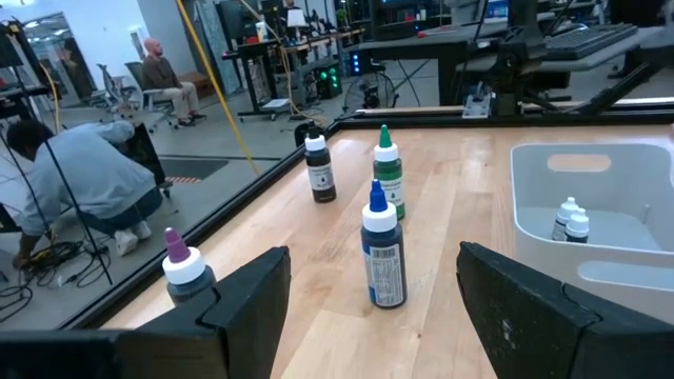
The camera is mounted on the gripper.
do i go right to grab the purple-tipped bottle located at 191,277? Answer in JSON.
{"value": false}
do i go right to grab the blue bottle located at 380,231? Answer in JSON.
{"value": true}
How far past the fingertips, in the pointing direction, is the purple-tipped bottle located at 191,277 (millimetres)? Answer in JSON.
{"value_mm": 118}
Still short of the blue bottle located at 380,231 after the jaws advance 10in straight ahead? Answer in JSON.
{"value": false}
